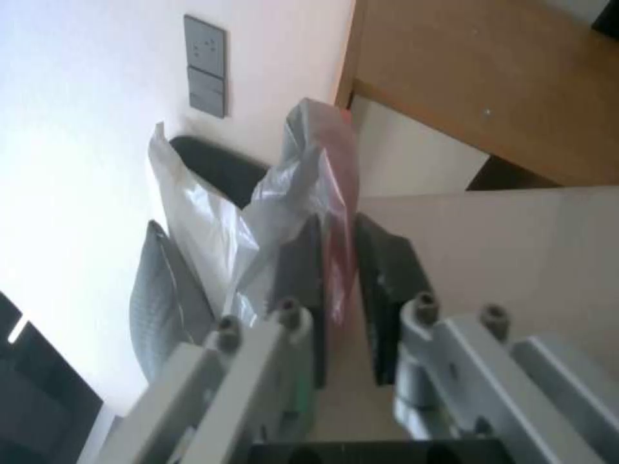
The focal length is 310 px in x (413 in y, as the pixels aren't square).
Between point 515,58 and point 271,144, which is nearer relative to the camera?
point 515,58

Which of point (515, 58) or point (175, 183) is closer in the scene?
point (515, 58)

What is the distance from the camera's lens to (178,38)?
688mm

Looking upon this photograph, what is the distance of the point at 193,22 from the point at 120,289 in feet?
3.880

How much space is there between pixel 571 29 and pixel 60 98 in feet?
3.852

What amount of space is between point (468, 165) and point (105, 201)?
1.181m

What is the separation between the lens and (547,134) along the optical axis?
0.334 metres

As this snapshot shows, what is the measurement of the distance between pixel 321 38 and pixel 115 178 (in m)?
0.788

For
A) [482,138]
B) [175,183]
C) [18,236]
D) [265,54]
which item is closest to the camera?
[482,138]

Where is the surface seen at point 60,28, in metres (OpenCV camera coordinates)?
(-0.594, -0.367, 0.741)

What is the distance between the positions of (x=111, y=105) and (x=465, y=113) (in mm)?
892

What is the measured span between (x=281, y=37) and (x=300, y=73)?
6.7 cm

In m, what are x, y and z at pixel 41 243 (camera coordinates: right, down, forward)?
(-1.207, 0.037, 1.398)

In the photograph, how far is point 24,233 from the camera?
1375 mm

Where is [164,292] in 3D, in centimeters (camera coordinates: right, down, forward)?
(-27.2, 8.4, 58.3)

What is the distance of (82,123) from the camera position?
90.7cm

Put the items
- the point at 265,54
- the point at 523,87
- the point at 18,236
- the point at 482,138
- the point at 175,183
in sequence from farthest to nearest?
the point at 18,236, the point at 175,183, the point at 265,54, the point at 523,87, the point at 482,138

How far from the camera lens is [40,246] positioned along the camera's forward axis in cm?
141.8

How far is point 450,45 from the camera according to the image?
14.61 inches

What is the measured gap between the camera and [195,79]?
733 mm

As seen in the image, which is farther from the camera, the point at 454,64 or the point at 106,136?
the point at 106,136

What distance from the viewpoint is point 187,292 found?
59.9 cm

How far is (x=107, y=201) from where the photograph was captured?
1101 mm
